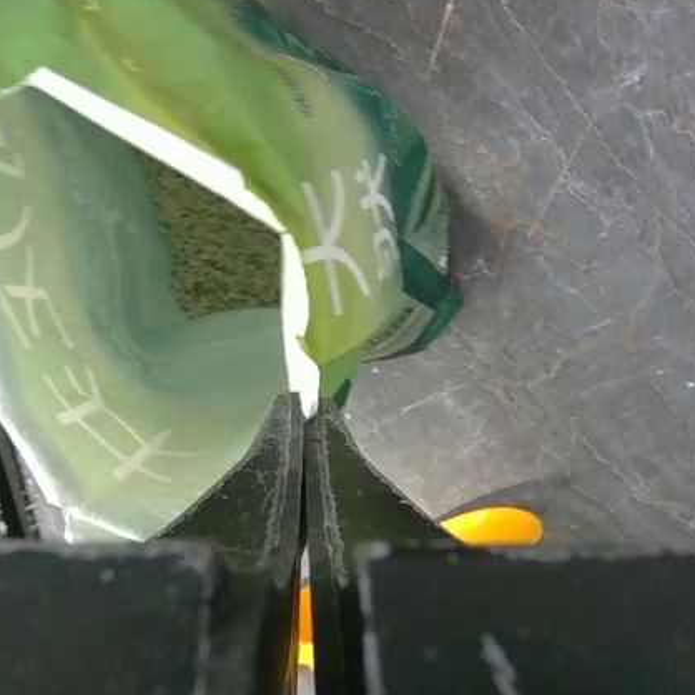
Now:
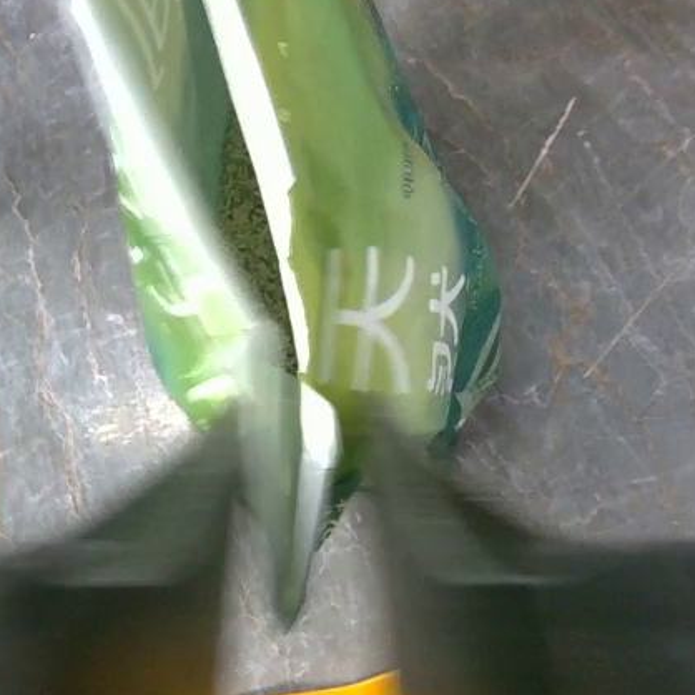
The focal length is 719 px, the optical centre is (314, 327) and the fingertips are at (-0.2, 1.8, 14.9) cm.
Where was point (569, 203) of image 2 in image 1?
[484, 58]
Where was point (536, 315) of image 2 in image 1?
[470, 185]
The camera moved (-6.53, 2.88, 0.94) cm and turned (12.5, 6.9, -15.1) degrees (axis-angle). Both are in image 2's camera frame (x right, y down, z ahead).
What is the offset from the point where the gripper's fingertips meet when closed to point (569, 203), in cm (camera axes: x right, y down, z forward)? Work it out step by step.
Same point in image 1: (484, 58)
Lens distortion: small
Corrected for the turn = (484, 58) rotated by (-12.5, -6.9, 15.1) degrees = (429, 266)
Disparity in x = 429 - 569 = -140 px
Pixels from centre = 429 - 314 = 115 px
Depth = (focal length * move right - pixels from centre * move ahead) / disparity = (719 * (-6.53) - 115 * 0.94) / (-140) = (-4695.07 - 108.1) / (-140) = -4803.17 / (-140) = 34.3 cm
Right of the camera = (x - centre x) * depth / focal length = (569 - 314) * 34.3 / 719 = 12.2 cm
Down from the camera = (y - centre y) * depth / focal length = (203 - 327) * 34.3 / 719 = -5.9 cm
From the fingertips = (right, down, depth) - fingertips = (12.2, -5.9, 34.3) - (-0.2, 1.8, 14.9) = (12.4, -7.7, 19.4) cm
Between the fingers? no
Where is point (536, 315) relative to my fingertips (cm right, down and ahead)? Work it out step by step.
Same point in image 1: (470, 185)
Lens distortion: small
Corrected for the turn = (470, 185) rotated by (-12.5, -6.9, 15.1) degrees = (391, 376)
Disparity in x = 391 - 536 = -145 px
Pixels from centre = 391 - 314 = 77 px
Depth = (focal length * move right - pixels from centre * move ahead) / disparity = (719 * (-6.53) - 77 * 0.94) / (-145) = (-4695.07 - 72.38) / (-145) = -4767.45 / (-145) = 32.9 cm
Right of the camera = (x - centre x) * depth / focal length = (536 - 314) * 32.9 / 719 = 10.2 cm
Down from the camera = (y - centre y) * depth / focal length = (315 - 327) * 32.9 / 719 = -0.5 cm
From the fingertips = (right, down, depth) - fingertips = (10.2, -0.5, 32.9) - (-0.2, 1.8, 14.9) = (10.4, -2.3, 18.0) cm
Between the fingers? no
